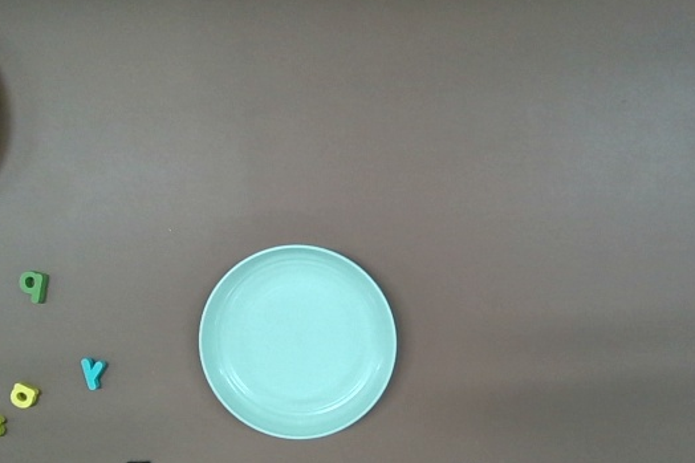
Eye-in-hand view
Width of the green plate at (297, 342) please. My estimate is 20.0 centimetres.
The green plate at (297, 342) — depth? Roughly 53.6 centimetres from the viewpoint.
